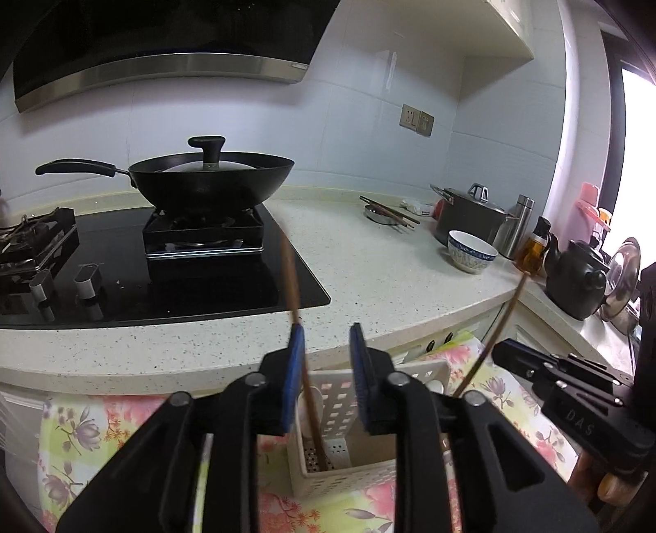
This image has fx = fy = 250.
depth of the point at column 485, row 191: 58.6 cm
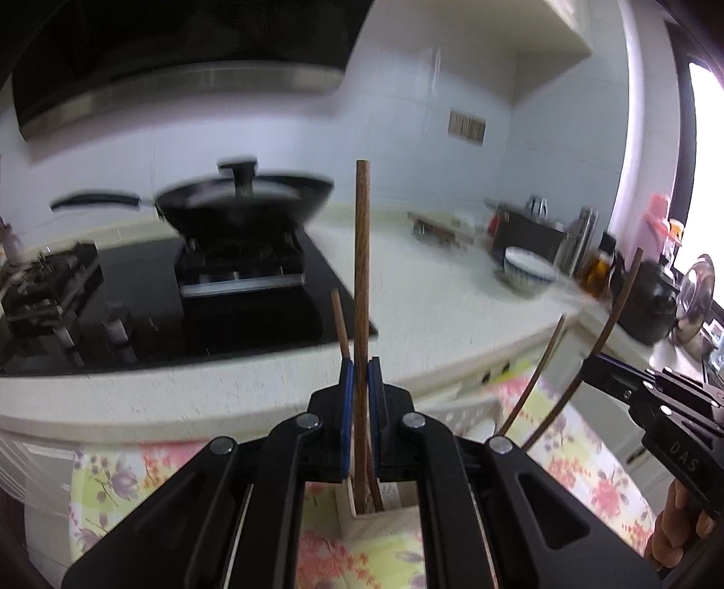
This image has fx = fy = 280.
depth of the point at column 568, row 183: 69.6 cm
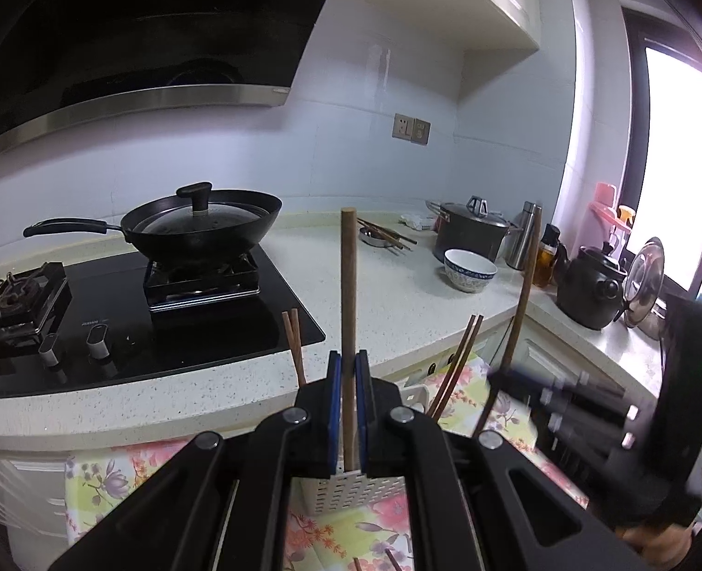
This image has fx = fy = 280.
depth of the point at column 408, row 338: 45.5 cm
